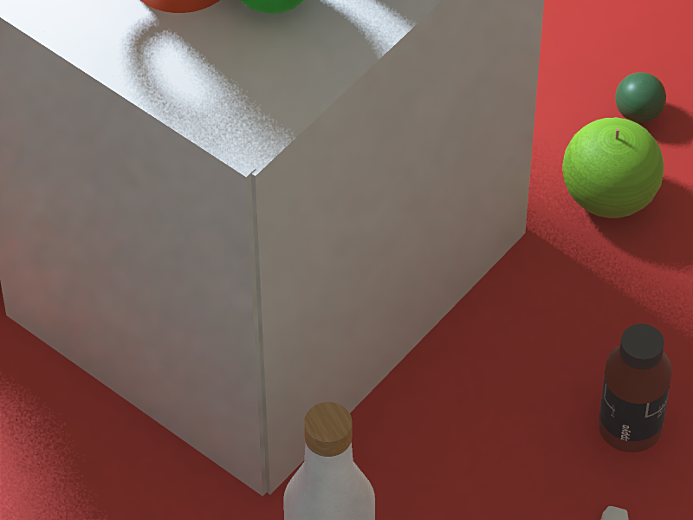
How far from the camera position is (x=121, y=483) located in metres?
1.984

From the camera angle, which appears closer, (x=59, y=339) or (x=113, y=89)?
(x=113, y=89)

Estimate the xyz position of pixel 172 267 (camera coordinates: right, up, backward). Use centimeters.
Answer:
(-11.5, -0.5, -183.1)

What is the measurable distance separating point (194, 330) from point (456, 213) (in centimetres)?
22.6

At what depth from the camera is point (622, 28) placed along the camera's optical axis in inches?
88.19

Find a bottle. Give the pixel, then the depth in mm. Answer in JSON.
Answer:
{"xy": [635, 390], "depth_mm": 1937}

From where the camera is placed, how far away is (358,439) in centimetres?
200.5

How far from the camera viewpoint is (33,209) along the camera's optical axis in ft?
6.289

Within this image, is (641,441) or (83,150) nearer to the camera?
(83,150)

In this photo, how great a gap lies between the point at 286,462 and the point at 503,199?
25.7 cm

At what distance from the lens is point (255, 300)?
70.45 inches

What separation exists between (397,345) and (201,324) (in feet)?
0.700

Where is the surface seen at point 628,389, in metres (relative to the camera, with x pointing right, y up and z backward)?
(0.197, -0.091, -1.938)

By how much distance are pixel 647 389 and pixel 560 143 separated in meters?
0.298

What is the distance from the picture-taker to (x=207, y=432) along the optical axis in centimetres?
196.7

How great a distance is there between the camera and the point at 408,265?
196.0cm

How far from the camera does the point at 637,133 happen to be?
2088mm

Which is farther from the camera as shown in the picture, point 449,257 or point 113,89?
point 449,257
